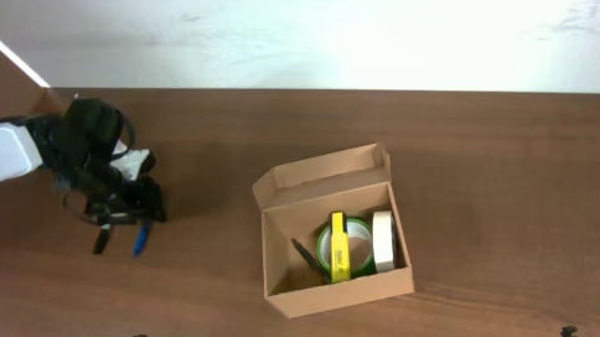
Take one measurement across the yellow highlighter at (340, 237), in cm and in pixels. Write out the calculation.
True size ≈ 10.0 cm
Edge pixels: (340, 212), (340, 280)
Apparent size = 280 − 212 = 68 px
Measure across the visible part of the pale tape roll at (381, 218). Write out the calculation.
True size ≈ 8.3 cm
Edge pixels: (381, 212), (384, 271)
Apparent size = √((384 − 381)² + (271 − 212)²) = 59 px
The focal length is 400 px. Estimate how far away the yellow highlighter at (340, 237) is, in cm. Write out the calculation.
Distance = focal length × true size / apparent size = 400 × 10.0 / 68 = 58.8 cm
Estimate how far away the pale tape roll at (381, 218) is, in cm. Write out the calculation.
Distance = focal length × true size / apparent size = 400 × 8.3 / 59 = 56.3 cm
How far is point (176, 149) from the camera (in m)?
0.82
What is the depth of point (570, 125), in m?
0.69
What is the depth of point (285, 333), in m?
0.59
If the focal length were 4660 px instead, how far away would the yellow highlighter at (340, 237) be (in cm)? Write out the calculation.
Distance = focal length × true size / apparent size = 4660 × 10.0 / 68 = 685.3 cm
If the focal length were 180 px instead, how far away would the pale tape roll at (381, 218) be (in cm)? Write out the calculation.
Distance = focal length × true size / apparent size = 180 × 8.3 / 59 = 25.3 cm
